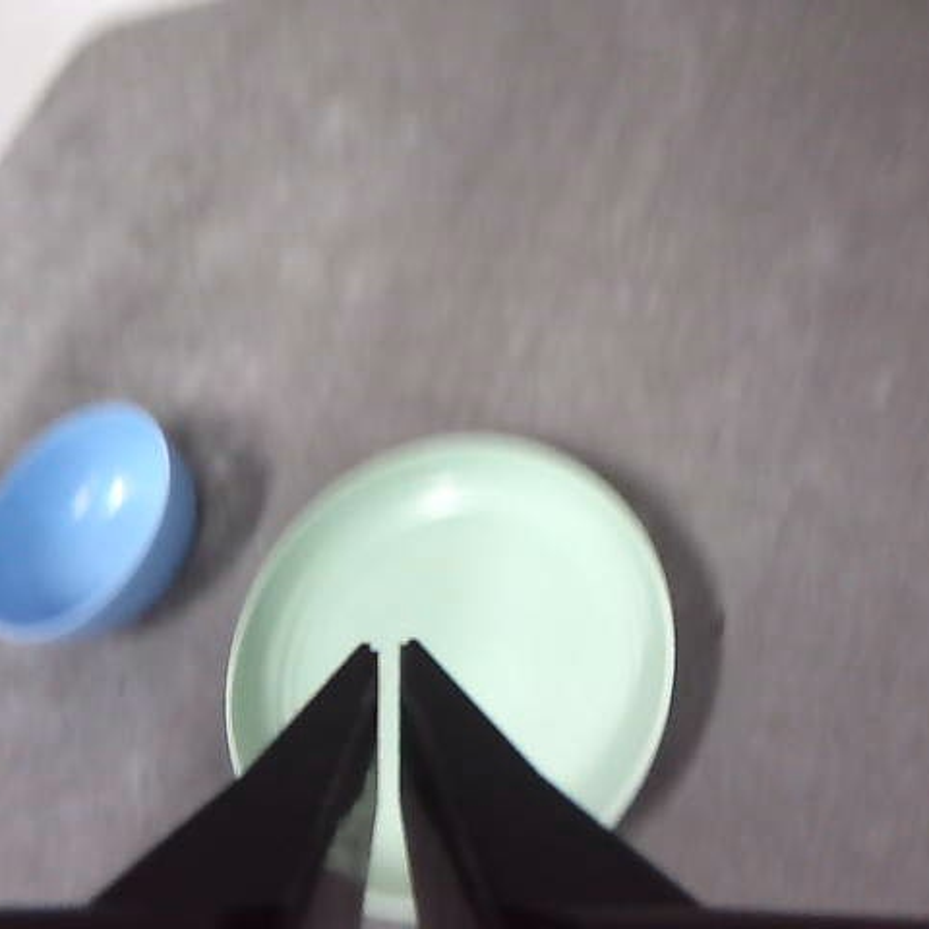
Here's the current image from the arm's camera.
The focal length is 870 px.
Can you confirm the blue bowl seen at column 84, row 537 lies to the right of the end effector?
No
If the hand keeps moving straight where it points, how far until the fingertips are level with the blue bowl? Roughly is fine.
Approx. 36 cm
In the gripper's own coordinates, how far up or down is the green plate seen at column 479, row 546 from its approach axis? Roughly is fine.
Down: 11 cm
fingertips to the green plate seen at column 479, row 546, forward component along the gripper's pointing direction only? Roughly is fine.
Approx. 26 cm
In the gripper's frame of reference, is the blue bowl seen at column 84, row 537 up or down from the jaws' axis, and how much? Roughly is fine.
Down: 15 cm
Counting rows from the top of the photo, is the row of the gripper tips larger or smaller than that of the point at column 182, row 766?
Smaller
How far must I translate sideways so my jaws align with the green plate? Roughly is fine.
Right: 4 cm
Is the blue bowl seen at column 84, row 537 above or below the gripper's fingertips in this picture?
Above
